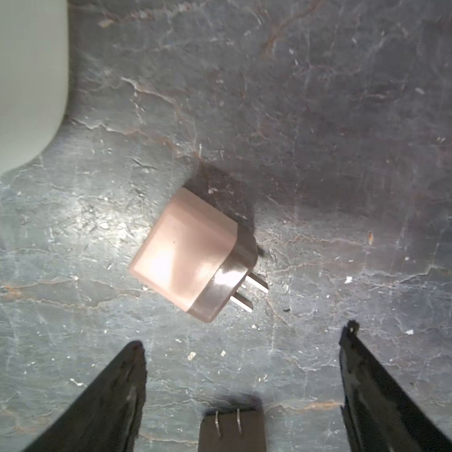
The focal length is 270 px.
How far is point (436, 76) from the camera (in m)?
0.121
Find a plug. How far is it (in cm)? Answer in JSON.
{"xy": [194, 259], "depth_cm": 11.6}
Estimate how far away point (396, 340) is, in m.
0.163
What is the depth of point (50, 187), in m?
0.132
